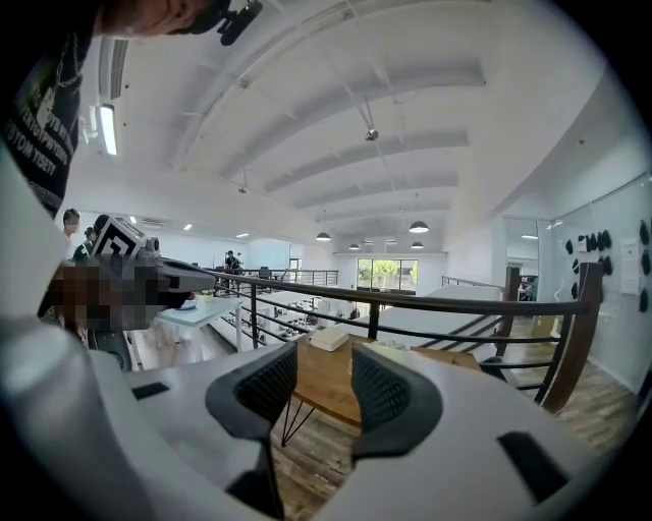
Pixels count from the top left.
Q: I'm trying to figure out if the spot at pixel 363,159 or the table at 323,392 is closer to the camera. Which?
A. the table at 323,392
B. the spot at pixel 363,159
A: A.
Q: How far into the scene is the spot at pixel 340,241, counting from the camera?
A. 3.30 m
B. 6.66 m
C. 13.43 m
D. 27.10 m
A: B.
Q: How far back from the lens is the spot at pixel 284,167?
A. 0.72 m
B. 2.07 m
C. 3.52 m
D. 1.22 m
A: C.
